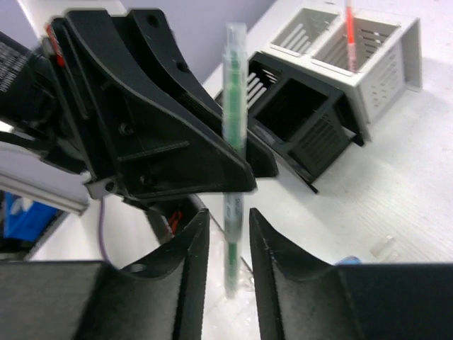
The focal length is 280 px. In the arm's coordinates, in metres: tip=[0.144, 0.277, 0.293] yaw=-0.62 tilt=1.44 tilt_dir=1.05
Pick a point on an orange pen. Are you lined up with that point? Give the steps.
Orange pen: pixel (349, 32)
Going straight down, the gripper lands at: (229, 207)
Offset right in the picture: about 0.084 m
Offset up in the picture: about 0.294 m
Picture right, in the arm's axes = (cos(yaw), sin(yaw)) = (cos(-0.62), sin(-0.62)) = (0.814, -0.581)
Picture up, in the arm's axes = (-sin(yaw), cos(yaw)) = (0.581, 0.814)
Move = offset right * picture right + offset up * picture up = 0.084 * (0.814, -0.581) + 0.294 * (0.581, 0.814) = (0.239, 0.191) m
New position = tip + move = (0.144, 0.277) + (0.239, 0.191) = (0.383, 0.468) m
Length of the move = sqrt(0.239^2 + 0.191^2) = 0.306 m
Lined up (within 0.02 m)? 0.306 >= 0.02, so no
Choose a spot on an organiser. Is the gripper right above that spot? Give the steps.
Organiser: pixel (386, 71)
Going straight down, the gripper lands at: (229, 207)
Offset right in the picture: about 0.109 m
Offset up in the picture: about 0.228 m
Picture right, in the arm's axes = (cos(yaw), sin(yaw)) = (cos(-0.62), sin(-0.62)) = (0.814, -0.581)
Picture up, in the arm's axes = (-sin(yaw), cos(yaw)) = (0.581, 0.814)
Move = offset right * picture right + offset up * picture up = 0.109 * (0.814, -0.581) + 0.228 * (0.581, 0.814) = (0.221, 0.122) m
New position = tip + move = (0.144, 0.277) + (0.221, 0.122) = (0.365, 0.399) m
Length of the move = sqrt(0.221^2 + 0.122^2) = 0.252 m
Lined up (within 0.02 m)? 0.252 >= 0.02, so no
